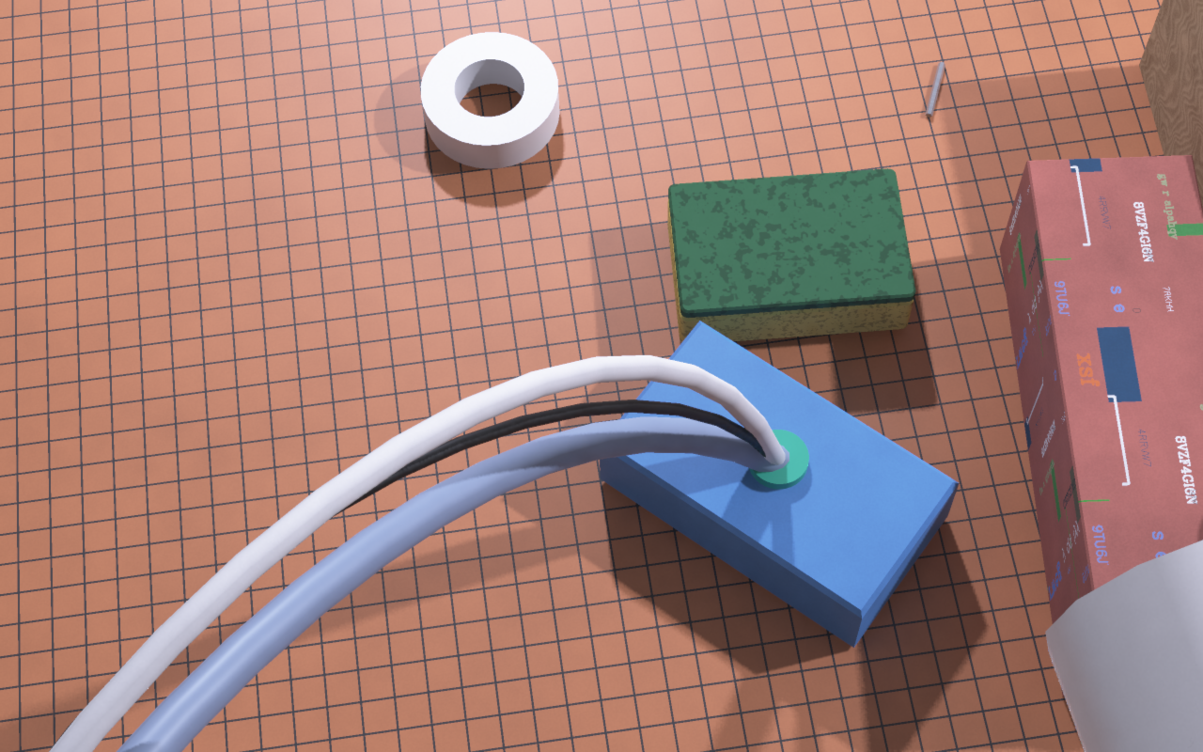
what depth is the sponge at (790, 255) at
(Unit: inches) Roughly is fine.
33
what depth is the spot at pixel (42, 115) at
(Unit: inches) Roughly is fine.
36
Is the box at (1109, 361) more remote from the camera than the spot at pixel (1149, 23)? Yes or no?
No
